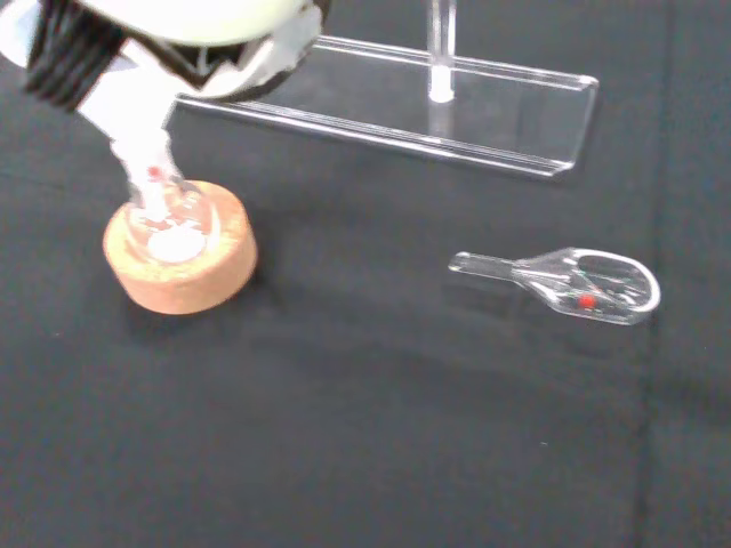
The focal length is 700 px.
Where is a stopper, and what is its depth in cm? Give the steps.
Position in the image: (583, 287)
Edges: (452, 258), (660, 297)
Span in pixels = √((660 - 452)² + (297 - 258)²) = 212 px
Actual span ≈ 11.2 cm
Distance from the camera = focal length × actual span / span in pixels = 700 × 11.2 / 212 = 37.0 cm
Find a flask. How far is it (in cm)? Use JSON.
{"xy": [175, 234], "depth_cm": 37.8}
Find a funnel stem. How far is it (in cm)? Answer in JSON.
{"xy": [146, 171], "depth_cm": 34.9}
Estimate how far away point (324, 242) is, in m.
0.42
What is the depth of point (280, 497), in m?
0.32
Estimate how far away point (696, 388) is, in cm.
34.1
